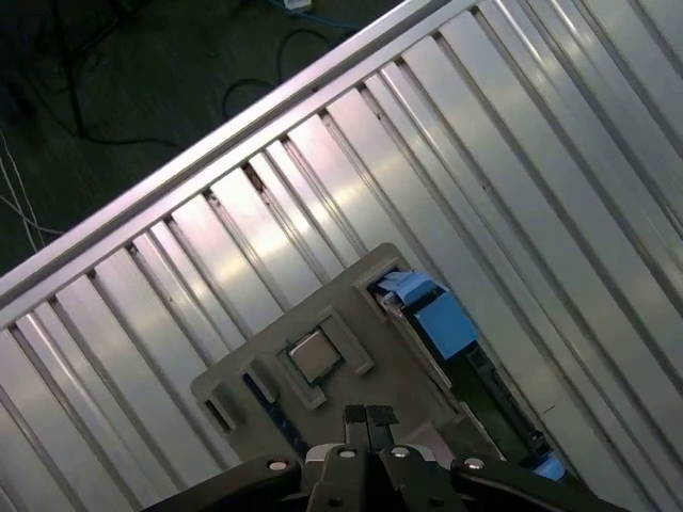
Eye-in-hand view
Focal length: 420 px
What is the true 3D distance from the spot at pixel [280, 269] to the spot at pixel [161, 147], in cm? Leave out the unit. 101.0
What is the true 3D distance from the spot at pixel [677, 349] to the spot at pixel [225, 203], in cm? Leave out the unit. 40.8
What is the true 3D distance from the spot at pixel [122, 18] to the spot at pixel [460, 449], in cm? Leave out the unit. 138.1
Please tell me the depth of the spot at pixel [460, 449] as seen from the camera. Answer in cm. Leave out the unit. 34.9
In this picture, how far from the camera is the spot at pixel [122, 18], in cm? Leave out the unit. 117.8
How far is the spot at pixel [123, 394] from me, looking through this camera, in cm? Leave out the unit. 35.6
